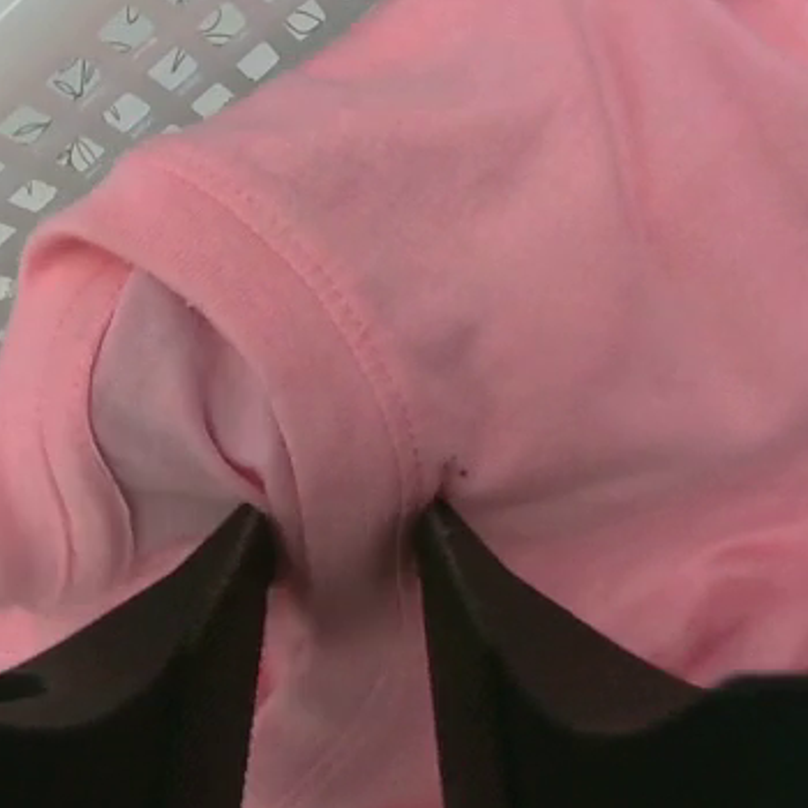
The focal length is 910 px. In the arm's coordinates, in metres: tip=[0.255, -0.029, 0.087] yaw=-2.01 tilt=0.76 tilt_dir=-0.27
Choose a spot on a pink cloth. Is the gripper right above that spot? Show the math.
Pink cloth: at (666, 241)
Going straight down, the gripper lands at: (343, 519)
Gap right in the image ≈ 0.049 m
Gap up in the image ≈ 0.045 m
Image right, in the arm's axes = (cos(yaw), sin(yaw)) = (cos(-2.01), sin(-2.01)) = (-0.425, -0.905)
Image up, in the arm's axes = (-sin(yaw), cos(yaw)) = (0.905, -0.425)
Move = gap right · image right + gap up · image up = 0.049 · (-0.425, -0.905) + 0.045 · (0.905, -0.425) = (0.020, -0.063) m
Target = tip + move = (0.255, -0.029) + (0.020, -0.063) = (0.275, -0.092) m
Distance to move = √(0.020² + (-0.063)²) = 0.066 m
Lined up (within 0.02 m)? 0.066 ≥ 0.02, so no
